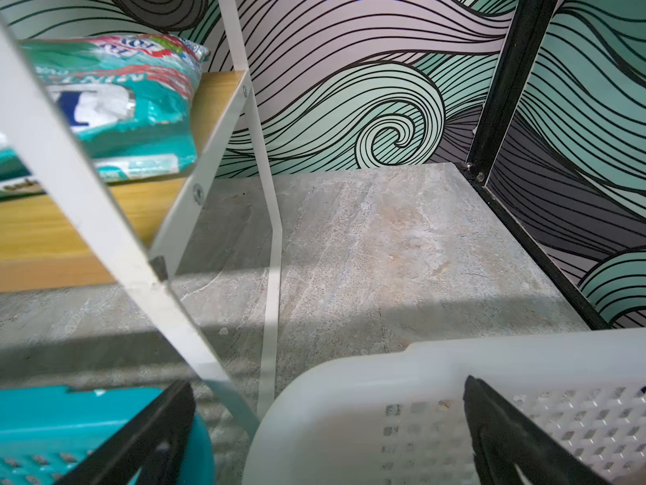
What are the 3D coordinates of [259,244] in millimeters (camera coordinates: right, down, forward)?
(-73, 2, 314)

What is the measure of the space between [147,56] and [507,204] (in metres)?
0.472

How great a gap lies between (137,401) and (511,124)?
50.5 centimetres

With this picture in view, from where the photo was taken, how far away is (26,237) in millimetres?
78

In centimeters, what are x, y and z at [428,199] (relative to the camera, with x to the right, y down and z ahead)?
(14.1, -5.5, 36.3)

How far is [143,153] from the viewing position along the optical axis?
9.1 cm

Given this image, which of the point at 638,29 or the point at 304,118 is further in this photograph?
the point at 304,118

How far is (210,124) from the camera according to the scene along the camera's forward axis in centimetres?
13.7

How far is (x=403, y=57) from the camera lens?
0.368 meters

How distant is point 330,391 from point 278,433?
0.022 m

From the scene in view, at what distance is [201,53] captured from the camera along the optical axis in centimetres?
18.0

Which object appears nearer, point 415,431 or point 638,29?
point 415,431

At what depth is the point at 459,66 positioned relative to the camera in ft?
1.238

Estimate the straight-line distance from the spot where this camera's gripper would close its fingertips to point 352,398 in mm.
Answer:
15

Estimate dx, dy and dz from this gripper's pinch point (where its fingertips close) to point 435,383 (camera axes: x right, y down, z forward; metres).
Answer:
(0.043, 0.002, 0.010)

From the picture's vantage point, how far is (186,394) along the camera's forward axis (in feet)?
0.298

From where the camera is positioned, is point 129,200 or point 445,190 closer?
point 129,200

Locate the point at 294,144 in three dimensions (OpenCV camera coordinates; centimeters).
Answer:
(-4.4, -14.6, 43.3)

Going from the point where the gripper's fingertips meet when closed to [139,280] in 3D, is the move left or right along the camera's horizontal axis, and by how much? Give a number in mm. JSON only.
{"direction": "left", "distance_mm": 50}

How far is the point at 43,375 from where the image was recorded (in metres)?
0.219

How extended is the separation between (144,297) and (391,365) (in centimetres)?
8.8

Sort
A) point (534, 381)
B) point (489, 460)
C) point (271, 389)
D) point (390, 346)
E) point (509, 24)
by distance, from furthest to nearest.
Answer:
point (509, 24) → point (390, 346) → point (271, 389) → point (534, 381) → point (489, 460)

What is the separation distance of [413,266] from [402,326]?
6.9 cm

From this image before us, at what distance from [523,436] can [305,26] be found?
0.412 meters

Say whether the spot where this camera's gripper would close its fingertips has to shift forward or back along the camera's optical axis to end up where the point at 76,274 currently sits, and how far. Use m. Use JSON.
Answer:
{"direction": "back", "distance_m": 0.018}

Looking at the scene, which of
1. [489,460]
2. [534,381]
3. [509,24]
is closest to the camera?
[489,460]

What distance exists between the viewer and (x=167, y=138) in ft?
0.306
